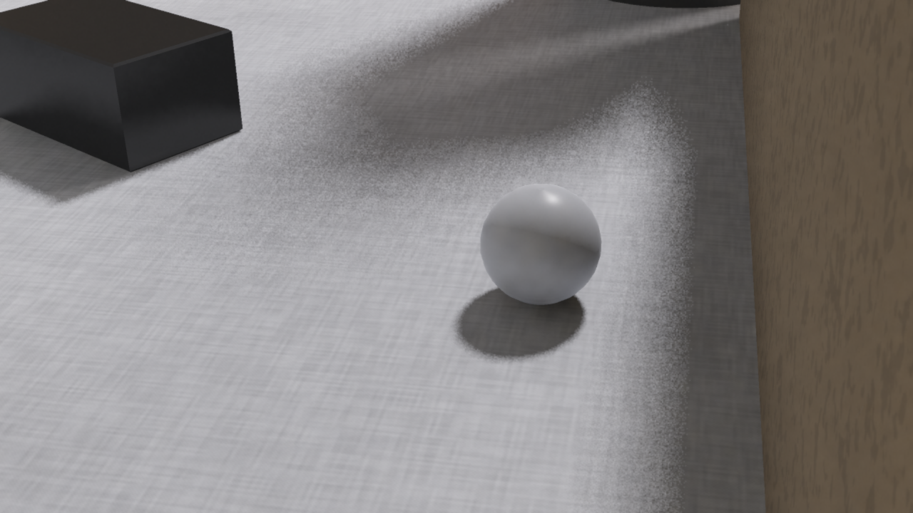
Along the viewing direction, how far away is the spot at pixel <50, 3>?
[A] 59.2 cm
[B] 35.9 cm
[B] 35.9 cm
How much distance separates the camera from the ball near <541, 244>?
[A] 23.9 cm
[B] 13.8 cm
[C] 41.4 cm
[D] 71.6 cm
[A] 23.9 cm
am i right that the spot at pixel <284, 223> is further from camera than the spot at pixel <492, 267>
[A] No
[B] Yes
[B] Yes
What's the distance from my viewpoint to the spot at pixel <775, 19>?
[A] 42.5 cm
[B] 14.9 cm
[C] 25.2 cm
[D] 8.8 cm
[C] 25.2 cm
